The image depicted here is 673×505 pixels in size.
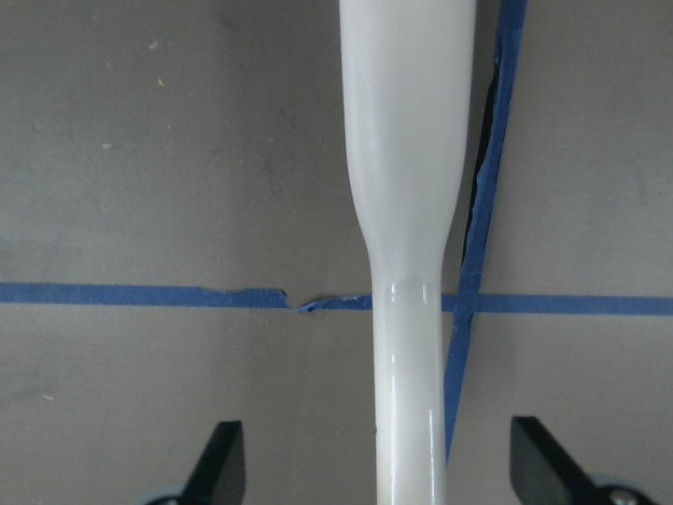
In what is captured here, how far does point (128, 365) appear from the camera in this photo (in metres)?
0.235

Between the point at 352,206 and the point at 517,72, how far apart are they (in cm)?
8.2

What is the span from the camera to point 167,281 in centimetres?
22.0

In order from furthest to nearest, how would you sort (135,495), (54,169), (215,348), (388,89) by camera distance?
(135,495), (215,348), (54,169), (388,89)

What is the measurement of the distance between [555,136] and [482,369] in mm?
115

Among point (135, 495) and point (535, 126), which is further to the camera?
point (135, 495)

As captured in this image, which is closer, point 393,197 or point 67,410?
point 393,197

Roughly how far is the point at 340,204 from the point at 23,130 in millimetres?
128

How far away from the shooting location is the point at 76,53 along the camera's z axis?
185mm

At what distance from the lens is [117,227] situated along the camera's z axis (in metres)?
0.210

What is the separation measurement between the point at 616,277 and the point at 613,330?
29mm

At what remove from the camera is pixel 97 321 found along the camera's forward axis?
22.5 cm

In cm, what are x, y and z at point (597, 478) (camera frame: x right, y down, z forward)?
(14.6, 12.7, 27.8)

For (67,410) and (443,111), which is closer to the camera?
(443,111)

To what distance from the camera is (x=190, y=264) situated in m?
0.218

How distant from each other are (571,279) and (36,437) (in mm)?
270

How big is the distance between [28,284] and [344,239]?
0.139 meters

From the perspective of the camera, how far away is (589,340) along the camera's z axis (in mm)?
244

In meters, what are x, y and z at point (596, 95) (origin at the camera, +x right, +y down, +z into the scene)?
(0.104, -0.063, 0.199)

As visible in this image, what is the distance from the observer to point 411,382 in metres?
0.175

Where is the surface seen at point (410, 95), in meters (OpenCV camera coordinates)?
(0.022, -0.047, 0.150)

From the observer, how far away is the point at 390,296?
6.87 inches

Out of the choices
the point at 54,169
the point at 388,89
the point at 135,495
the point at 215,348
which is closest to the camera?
the point at 388,89
